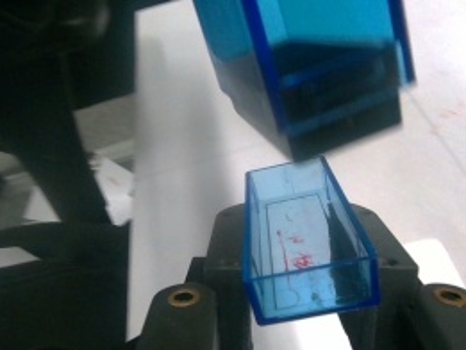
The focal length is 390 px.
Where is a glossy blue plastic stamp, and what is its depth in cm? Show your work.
Location: (325, 272)
Opposite edges: (245, 249), (363, 229)
Span in pixels = √((363 − 245)² + (249 − 229)²) = 120 px
True span ≈ 2.5 cm
Distance from the camera = focal length × true span / span in pixels = 390 × 2.5 / 120 = 8.1 cm
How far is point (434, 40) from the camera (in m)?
0.288
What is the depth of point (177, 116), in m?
0.299
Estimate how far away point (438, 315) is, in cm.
6.6
